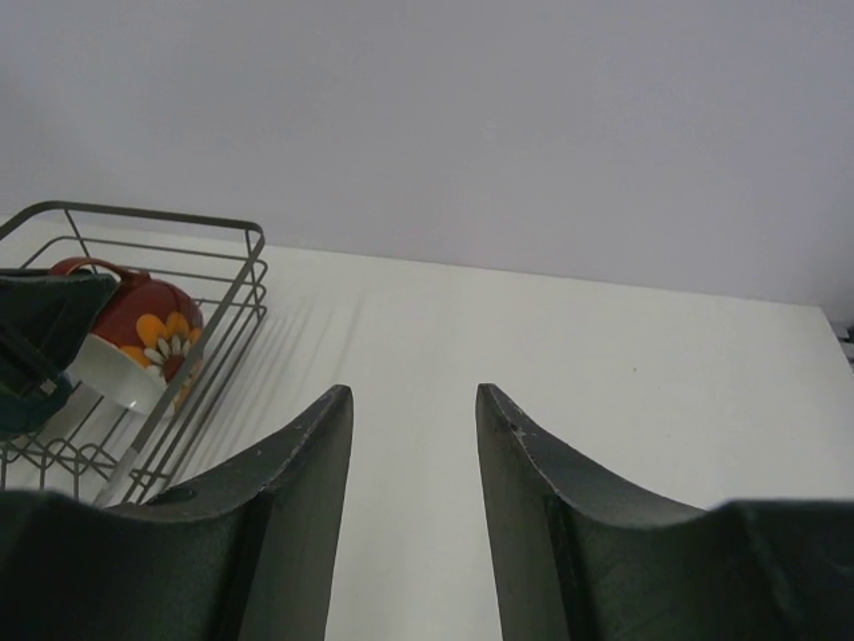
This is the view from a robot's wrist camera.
Question: left/right distance from the fingertips to the rack at pixel (200, 221)
(in centimetres) Count right as positive.
Answer: -20.7

Question: The red cup at pixel (140, 334): left or right of the hand?
Answer: left

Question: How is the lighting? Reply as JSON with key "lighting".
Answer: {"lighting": "dim"}

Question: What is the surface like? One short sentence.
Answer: It is a plain white tabletop against a pale grey wall.

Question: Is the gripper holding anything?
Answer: No, it's empty.

Question: would 30 cm of forward travel leave the gripper short of the red cup at pixel (140, 334)
(Y/N)
Answer: N

